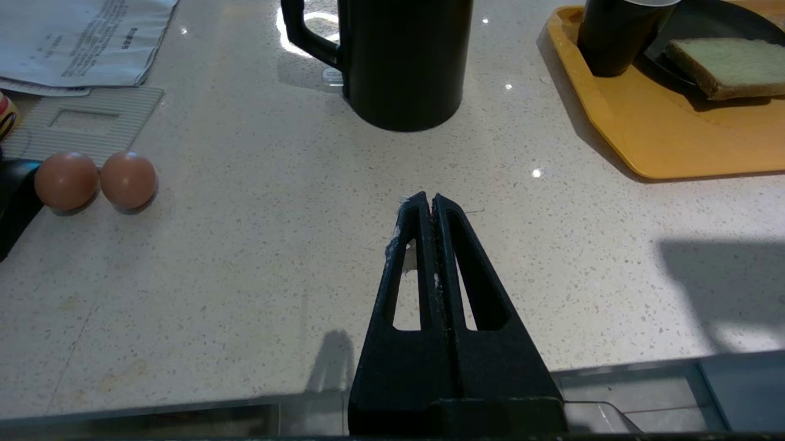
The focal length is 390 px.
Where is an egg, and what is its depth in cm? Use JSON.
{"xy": [66, 175], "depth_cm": 35.9}
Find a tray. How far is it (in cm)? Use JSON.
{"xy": [679, 135], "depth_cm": 43.5}
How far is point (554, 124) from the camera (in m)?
0.445
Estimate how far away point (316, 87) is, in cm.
47.3
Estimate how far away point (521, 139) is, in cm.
43.2
